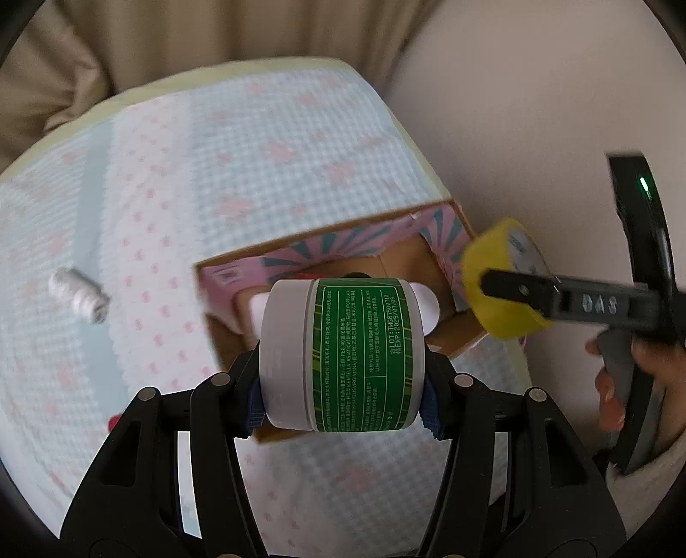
The spot at pixel 151,358 is how far from the camera? Roughly is fine. Reply in plain English.
=> I'd estimate 25 centimeters.
The spot at pixel 343,84 is how far from the camera? Roughly is fine. Reply in plain English.
=> I'd estimate 48 centimeters.
The green label seen at 343,356 is how far from the camera? Roughly is fine. Reply in plain English.
=> I'd estimate 8 centimeters.
The open cardboard box seen at 326,253 is how far from the camera? Roughly is fine. Reply in plain English.
=> I'd estimate 30 centimeters.
The spot at pixel 384,394 is how far from the camera? Roughly is fine. Reply in plain English.
=> I'd estimate 8 centimeters.
The spot at pixel 234,238 is how far from the camera? Roughly is fine. Reply in plain English.
=> I'd estimate 33 centimeters.
